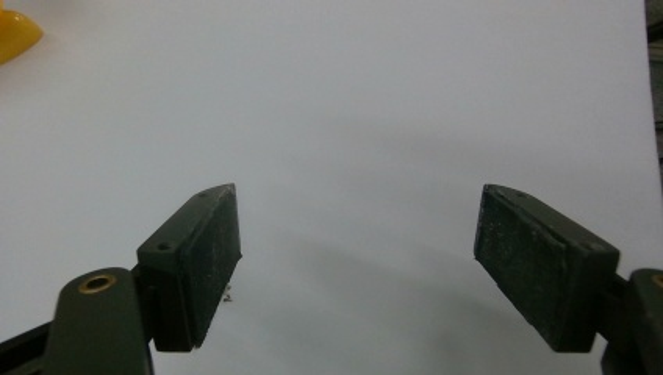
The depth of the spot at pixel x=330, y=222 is 13.4 cm.
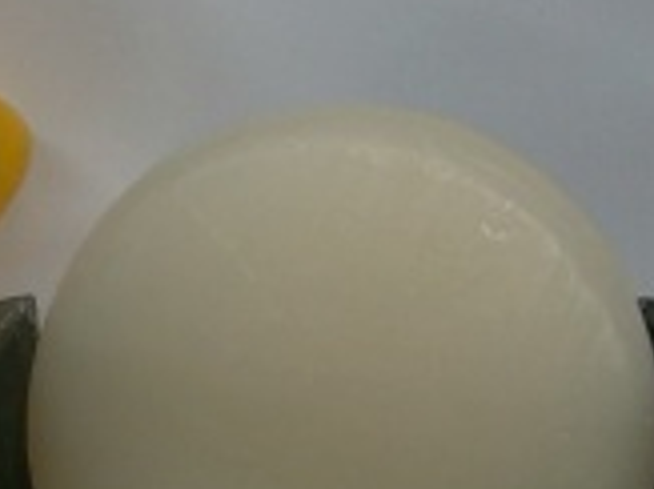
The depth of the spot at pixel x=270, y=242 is 8.3 cm.
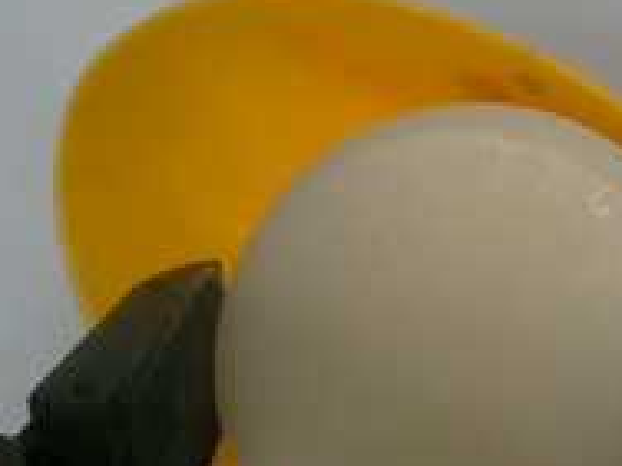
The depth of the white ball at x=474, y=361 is 8.0 cm.
